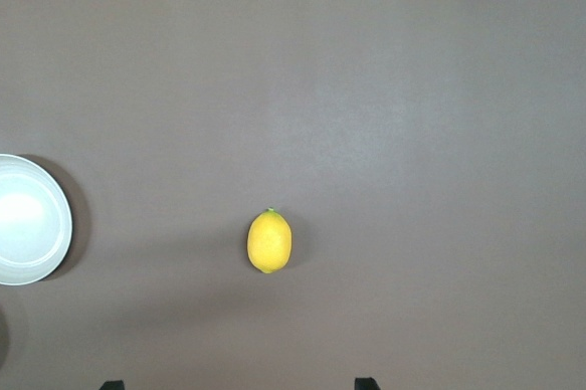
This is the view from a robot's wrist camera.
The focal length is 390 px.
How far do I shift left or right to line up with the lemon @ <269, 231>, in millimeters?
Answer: right 18
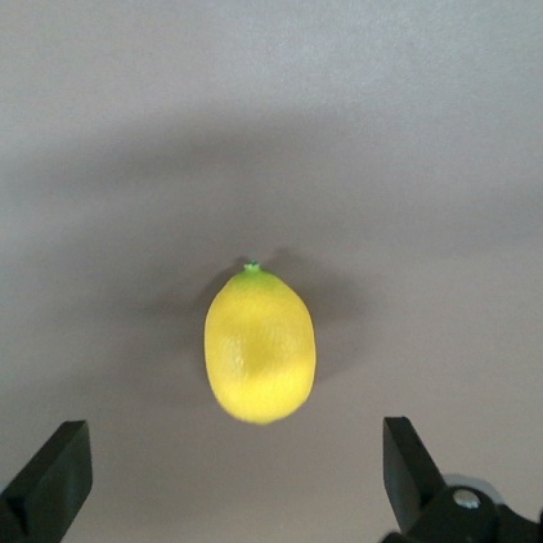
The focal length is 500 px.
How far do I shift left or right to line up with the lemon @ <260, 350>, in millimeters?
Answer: right 7
